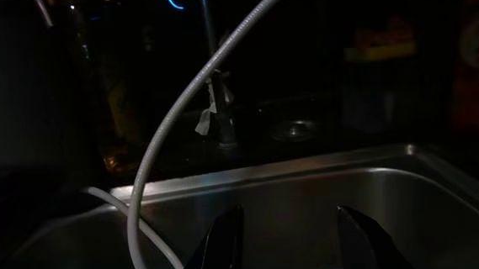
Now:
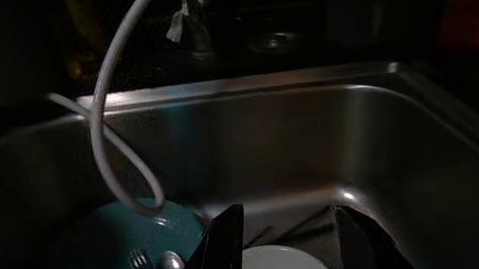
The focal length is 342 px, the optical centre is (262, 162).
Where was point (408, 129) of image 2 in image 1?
[432, 210]
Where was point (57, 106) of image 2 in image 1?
[93, 197]
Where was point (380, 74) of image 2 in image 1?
[397, 156]
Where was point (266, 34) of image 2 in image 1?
[286, 123]
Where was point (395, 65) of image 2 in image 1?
[411, 147]
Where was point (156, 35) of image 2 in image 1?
[186, 130]
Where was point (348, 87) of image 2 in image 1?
[367, 170]
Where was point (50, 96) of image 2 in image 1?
[87, 189]
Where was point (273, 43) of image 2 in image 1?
[293, 131]
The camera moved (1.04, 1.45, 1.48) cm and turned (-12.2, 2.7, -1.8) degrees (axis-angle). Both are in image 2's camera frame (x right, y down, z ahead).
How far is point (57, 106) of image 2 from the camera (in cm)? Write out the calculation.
Match in image 1: (93, 197)
Lens distortion: small
With the camera's turn undone = (93, 197) rotated by (12.2, -2.7, 1.8) degrees = (72, 118)
Parallax in x = 72 − 57 = 15 px
Pixels from centre = 72 − 262 = -190 px
Depth = (focal length × move right − pixels from centre × move ahead) ÷ parallax = (342 × 1.04 − (-190) × 1.48) ÷ 15 = (355.68 − (-281.2)) ÷ 15 = 636.88 ÷ 15 = 42.5 cm
